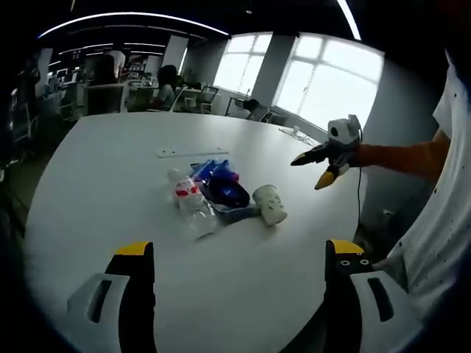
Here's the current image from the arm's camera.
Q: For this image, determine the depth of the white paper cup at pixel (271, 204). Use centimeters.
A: about 34.3 centimeters
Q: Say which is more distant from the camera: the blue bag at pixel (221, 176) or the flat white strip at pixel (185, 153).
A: the flat white strip
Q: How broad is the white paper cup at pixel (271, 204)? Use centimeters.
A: about 5.5 centimeters
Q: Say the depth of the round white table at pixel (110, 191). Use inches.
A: about 10.6 inches
